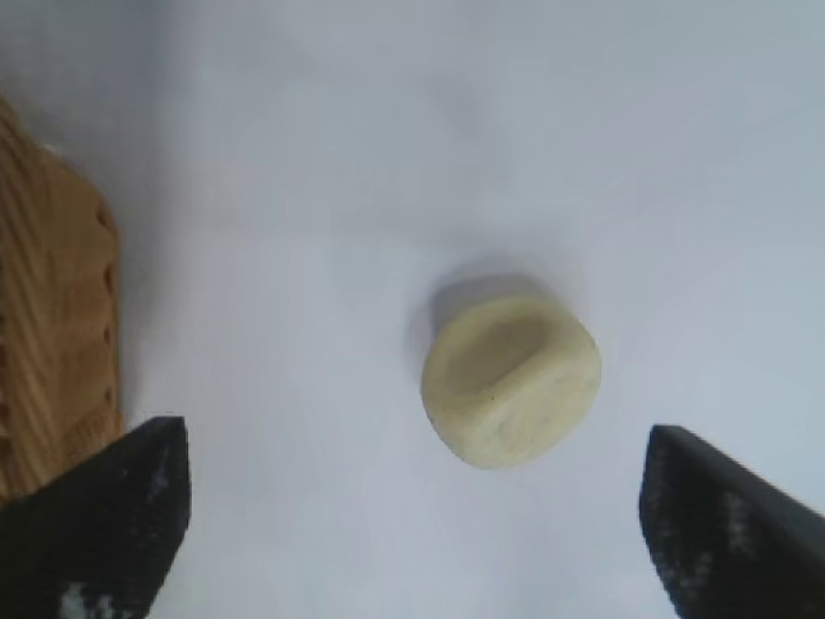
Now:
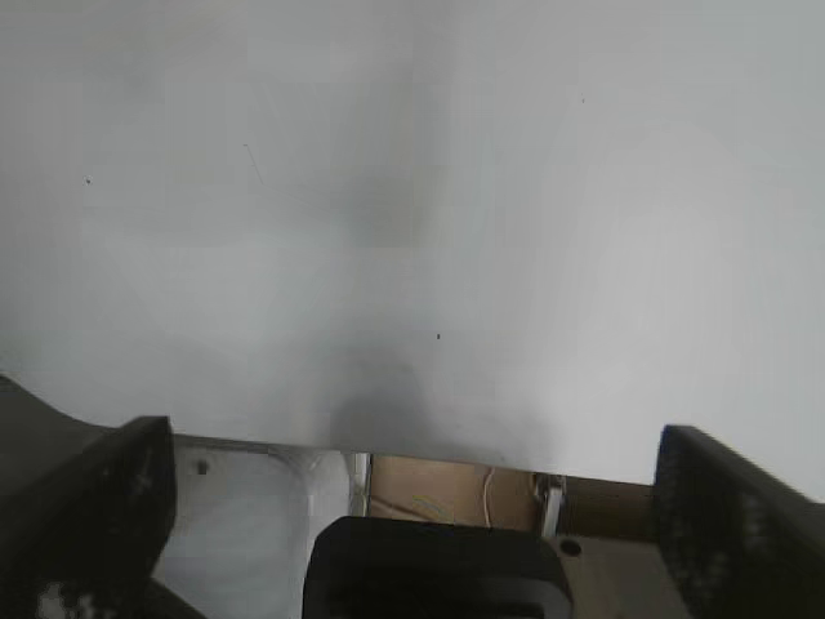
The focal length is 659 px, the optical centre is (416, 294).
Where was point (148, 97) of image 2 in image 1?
out of view
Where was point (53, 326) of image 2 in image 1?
out of view
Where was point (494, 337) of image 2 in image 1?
out of view
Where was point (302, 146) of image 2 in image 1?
out of view
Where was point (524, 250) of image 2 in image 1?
out of view
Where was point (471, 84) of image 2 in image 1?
out of view
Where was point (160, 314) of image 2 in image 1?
out of view
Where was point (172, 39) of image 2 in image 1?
out of view
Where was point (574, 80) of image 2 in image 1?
out of view
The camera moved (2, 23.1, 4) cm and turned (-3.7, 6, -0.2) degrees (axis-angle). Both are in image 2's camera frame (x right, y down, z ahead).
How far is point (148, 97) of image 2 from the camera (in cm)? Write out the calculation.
Match in image 1: out of view, so can't triangulate
Depth by eye ≈ 22.7 cm
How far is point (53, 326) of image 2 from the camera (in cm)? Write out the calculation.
Match in image 1: out of view, so can't triangulate
Depth by eye ≈ 24.3 cm
